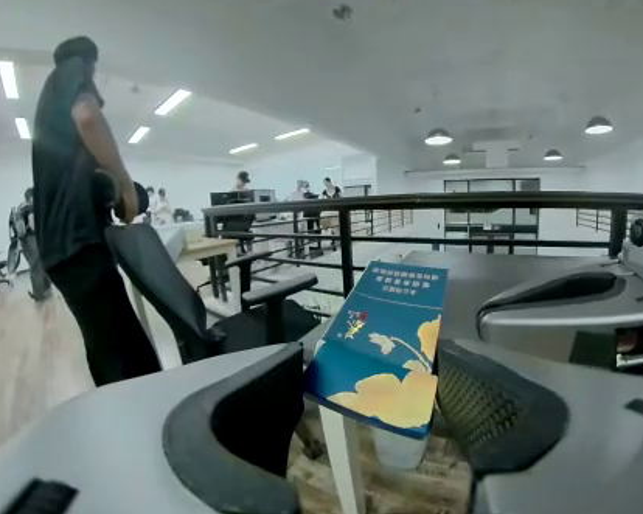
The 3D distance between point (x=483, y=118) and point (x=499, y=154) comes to 139 centimeters.
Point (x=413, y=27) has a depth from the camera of 217 centimeters.
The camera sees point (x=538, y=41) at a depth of 165 centimeters.
